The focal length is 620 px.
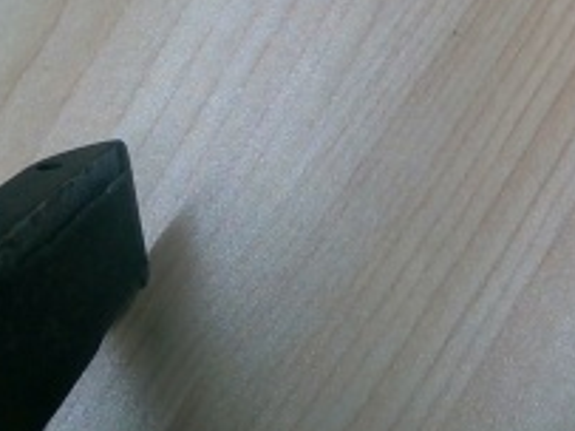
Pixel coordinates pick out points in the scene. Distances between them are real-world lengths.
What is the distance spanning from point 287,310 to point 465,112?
4.5 cm

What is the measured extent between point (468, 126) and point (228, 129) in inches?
1.66

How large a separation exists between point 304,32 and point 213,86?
0.063ft

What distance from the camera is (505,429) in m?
0.09

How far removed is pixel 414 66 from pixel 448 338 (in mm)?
48

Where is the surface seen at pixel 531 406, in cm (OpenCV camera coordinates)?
(3.6, 2.9, 8.9)

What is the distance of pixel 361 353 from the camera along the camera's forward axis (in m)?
0.10

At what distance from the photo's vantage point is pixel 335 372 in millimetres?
95

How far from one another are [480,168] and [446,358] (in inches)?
1.26

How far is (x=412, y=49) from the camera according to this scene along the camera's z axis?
0.11 m

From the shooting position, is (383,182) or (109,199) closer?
(109,199)

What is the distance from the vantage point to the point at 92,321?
0.08 m

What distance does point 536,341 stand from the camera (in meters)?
0.09

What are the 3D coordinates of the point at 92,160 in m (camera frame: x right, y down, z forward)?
(-0.023, -0.007, 0.081)

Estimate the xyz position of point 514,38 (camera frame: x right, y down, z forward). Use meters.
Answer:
(0.042, -0.033, 0.106)

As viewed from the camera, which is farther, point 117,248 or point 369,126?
point 369,126

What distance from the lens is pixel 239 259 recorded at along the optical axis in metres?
0.10

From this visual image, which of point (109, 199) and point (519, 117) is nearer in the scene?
point (109, 199)

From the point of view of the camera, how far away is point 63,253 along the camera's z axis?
73 millimetres

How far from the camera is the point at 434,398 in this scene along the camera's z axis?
0.09 m

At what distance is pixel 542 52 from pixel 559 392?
5.9 centimetres
